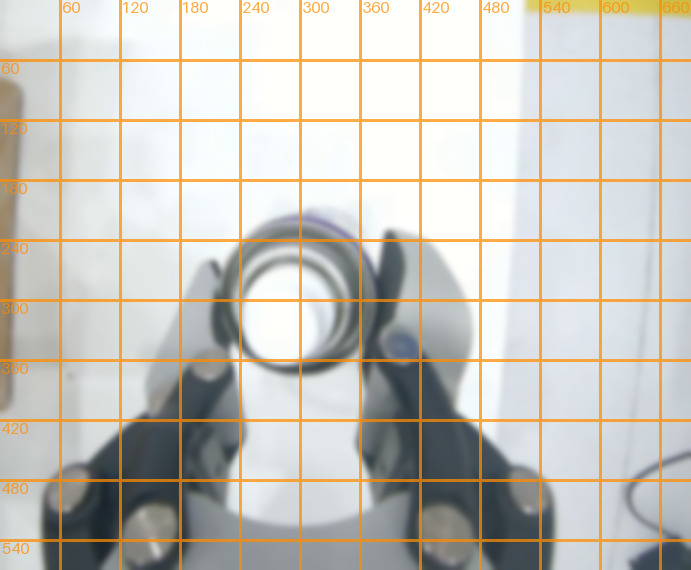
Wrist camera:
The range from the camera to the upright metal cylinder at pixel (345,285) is 0.105m.
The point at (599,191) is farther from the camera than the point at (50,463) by 0.512m.
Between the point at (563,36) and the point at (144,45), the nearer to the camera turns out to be the point at (144,45).
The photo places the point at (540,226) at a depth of 0.815m.
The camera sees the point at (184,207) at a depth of 0.247m.
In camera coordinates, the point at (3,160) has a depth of 0.238m.
